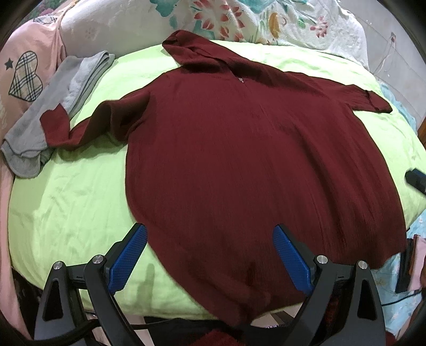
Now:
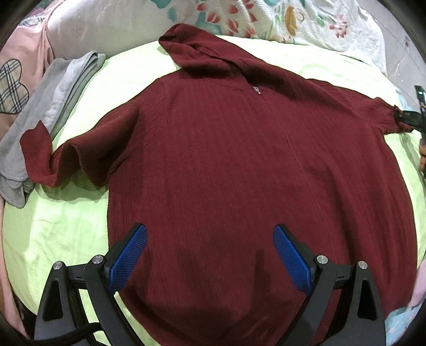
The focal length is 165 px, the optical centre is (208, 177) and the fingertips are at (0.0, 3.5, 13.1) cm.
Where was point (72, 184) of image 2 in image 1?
[92, 147]
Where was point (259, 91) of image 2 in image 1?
[242, 81]
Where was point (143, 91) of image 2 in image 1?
[151, 82]
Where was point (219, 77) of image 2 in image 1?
[212, 72]
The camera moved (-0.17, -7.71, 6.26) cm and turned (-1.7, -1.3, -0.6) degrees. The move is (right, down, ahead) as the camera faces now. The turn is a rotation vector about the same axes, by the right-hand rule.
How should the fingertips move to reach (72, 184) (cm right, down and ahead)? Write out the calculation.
Match in image 1: (92, 147)
Lens distortion: too large to triangulate
Estimated depth ~ 18.8 cm
Right of the camera ~ -21.0 cm
Down from the camera ~ 1.0 cm
Offset = (right, down, depth) - fingertips = (-21.0, 1.0, 18.8) - (0.0, 3.5, 13.1) = (-21.0, -2.5, 5.7) cm
Would the fingertips close on that exact spot? no
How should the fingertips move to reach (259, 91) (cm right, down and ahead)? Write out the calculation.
Match in image 1: (242, 81)
Lens distortion: too large to triangulate
Estimated depth ~ 25.2 cm
Right of the camera ~ 8.9 cm
Down from the camera ~ -15.2 cm
Offset = (right, down, depth) - fingertips = (8.9, -15.2, 25.2) - (0.0, 3.5, 13.1) = (8.9, -18.7, 12.1) cm
Would the fingertips close on that exact spot? no
